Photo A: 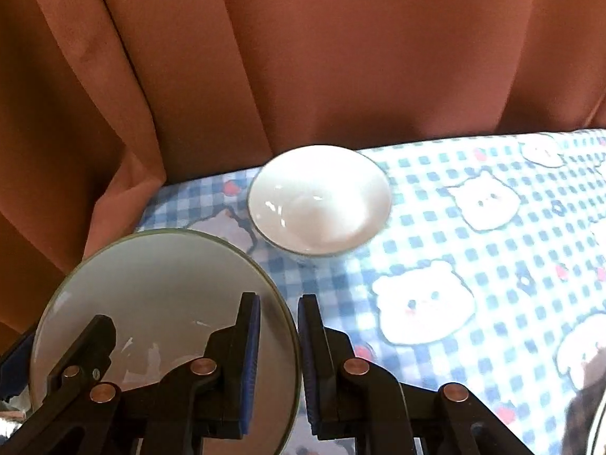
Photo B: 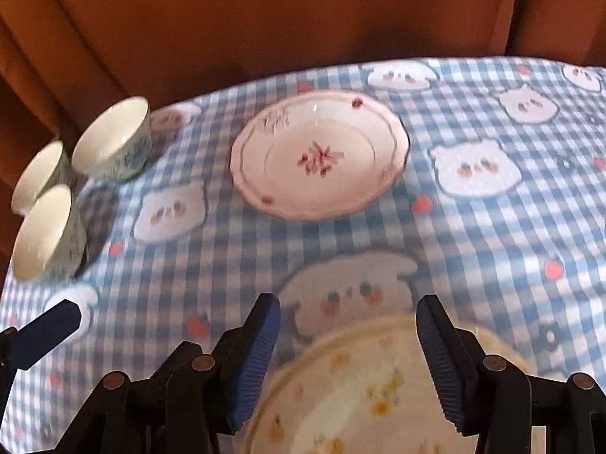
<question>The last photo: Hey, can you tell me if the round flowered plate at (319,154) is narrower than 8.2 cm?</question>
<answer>No</answer>
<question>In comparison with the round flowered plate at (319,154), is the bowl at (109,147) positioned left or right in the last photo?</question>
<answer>left</answer>
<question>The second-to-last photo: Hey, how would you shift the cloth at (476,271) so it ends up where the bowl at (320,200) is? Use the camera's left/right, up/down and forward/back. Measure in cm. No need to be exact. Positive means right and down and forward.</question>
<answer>[-16, -7, +4]</answer>
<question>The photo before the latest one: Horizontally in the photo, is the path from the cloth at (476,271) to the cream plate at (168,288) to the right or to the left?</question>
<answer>left</answer>
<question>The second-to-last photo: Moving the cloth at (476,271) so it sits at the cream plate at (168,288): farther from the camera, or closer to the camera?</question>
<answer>closer</answer>
